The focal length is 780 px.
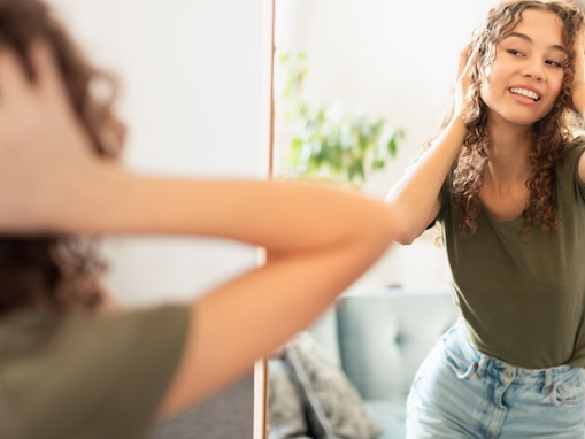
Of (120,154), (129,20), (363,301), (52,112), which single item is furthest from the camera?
(129,20)

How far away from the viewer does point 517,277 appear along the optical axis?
3.89 ft

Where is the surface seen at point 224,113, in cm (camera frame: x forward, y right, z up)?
(309, -27, 42)

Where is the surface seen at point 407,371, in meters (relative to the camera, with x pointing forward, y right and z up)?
(1.42, 0.21, -0.28)

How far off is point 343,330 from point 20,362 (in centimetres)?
106

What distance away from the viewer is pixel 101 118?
615 mm

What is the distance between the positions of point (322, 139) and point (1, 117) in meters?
1.01

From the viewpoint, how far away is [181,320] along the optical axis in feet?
1.88

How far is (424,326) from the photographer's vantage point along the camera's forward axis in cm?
139

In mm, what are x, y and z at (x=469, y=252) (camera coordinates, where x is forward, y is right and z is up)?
(1218, 278, -51)

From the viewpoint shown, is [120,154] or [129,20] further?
[129,20]

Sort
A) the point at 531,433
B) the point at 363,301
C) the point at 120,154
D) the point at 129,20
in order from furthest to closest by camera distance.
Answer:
the point at 129,20 > the point at 363,301 > the point at 531,433 > the point at 120,154

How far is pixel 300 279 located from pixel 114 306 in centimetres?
19

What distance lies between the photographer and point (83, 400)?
53 cm

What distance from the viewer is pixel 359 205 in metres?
0.63

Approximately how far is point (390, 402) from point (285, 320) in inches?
34.6

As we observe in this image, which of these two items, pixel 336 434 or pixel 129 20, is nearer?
pixel 336 434

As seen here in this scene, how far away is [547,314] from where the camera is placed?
1180mm

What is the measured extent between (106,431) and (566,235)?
846 mm

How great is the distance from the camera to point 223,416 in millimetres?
2893

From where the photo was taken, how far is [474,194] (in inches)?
47.8

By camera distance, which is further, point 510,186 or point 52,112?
point 510,186

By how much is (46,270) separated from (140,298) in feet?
7.97
